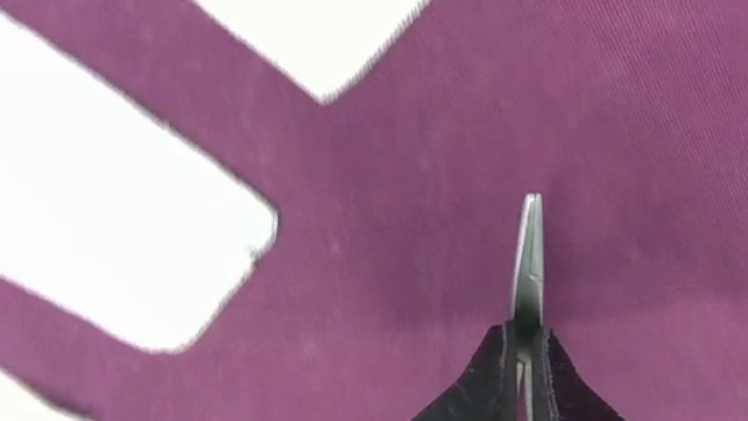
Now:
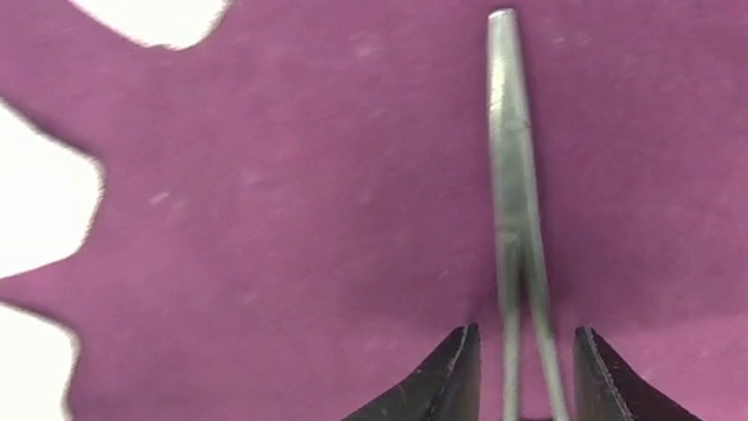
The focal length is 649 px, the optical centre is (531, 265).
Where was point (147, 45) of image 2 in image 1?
[152, 349]
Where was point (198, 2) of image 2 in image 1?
[194, 325]
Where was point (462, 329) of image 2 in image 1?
on the gripper
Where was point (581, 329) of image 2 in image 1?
on the gripper
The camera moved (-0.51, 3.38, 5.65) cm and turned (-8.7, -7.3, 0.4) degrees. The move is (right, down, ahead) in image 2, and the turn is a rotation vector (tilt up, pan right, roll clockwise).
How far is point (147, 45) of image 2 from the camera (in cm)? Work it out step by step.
In image 1: (152, 349)
Lens distortion: small
Without the rotation = (152, 349) rotated by (8.7, 7.3, -0.4) degrees = (258, 250)
Disparity in y = 250 − 45 = 205 px
Pixels from centre = 250 − 265 = -15 px
Depth = (focal length × move down − pixels from centre × move ahead) ÷ disparity = (649 × 3.38 − (-15) × 5.65) ÷ 205 = (2193.62 − (-84.75)) ÷ 205 = 2278.37 ÷ 205 = 11.1 cm
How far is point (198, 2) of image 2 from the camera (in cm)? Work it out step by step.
In image 1: (194, 325)
Lens distortion: small
Without the rotation = (194, 325) rotated by (8.7, 7.3, -0.4) degrees = (294, 227)
Disparity in y = 227 − 2 = 225 px
Pixels from centre = 227 − 265 = -38 px
Depth = (focal length × move down − pixels from centre × move ahead) ÷ disparity = (649 × 3.38 − (-38) × 5.65) ÷ 225 = (2193.62 − (-214.7)) ÷ 225 = 2408.32 ÷ 225 = 10.7 cm
